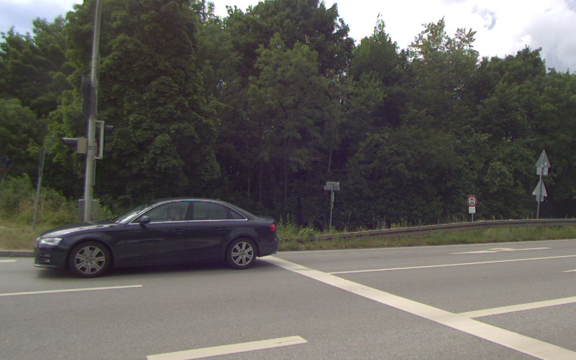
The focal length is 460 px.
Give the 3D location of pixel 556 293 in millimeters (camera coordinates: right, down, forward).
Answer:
(4332, 1751, 7020)

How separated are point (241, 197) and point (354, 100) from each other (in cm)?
922

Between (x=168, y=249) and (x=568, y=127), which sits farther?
(x=568, y=127)

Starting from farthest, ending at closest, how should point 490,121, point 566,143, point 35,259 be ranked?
point 566,143 → point 490,121 → point 35,259

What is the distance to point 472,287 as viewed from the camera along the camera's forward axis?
24.4ft

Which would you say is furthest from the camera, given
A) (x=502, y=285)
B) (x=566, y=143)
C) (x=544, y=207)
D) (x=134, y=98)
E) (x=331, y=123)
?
(x=566, y=143)

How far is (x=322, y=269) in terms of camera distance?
29.5ft

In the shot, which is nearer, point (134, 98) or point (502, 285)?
point (502, 285)

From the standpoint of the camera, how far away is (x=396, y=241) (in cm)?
1481

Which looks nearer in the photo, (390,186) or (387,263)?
(387,263)

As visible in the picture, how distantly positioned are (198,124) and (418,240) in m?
10.2

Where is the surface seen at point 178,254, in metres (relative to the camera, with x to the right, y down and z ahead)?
(-2.10, 1.39, 9.08)

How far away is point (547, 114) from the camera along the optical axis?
106 feet

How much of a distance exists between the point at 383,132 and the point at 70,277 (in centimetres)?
2291

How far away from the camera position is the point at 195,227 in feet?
30.0

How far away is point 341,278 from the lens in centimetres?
811

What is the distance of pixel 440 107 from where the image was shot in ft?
112

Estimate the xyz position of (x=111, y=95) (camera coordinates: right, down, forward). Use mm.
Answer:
(-6965, -3189, 19019)

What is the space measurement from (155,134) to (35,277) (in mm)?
10654

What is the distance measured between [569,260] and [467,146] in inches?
890

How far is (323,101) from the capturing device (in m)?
28.3

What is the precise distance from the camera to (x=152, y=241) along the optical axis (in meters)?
8.73

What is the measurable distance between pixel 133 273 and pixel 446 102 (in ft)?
99.3
